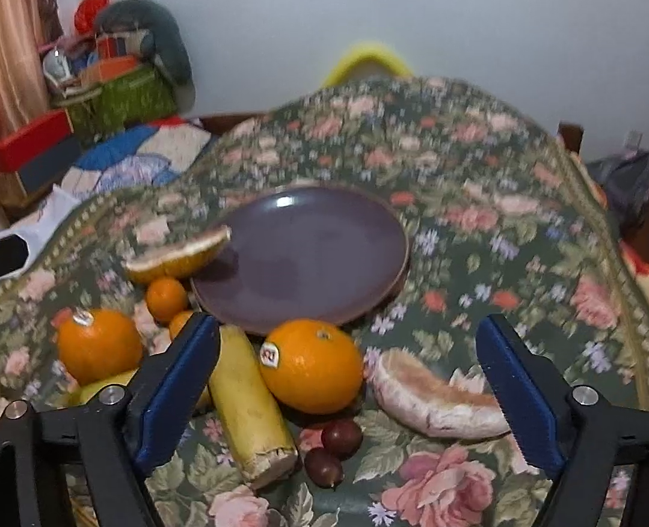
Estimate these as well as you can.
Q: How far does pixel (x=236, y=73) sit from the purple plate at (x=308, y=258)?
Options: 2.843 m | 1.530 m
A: 1.530 m
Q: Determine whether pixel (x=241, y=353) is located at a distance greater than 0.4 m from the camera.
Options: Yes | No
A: No
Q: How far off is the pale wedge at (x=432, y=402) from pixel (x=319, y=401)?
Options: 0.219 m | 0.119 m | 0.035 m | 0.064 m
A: 0.064 m
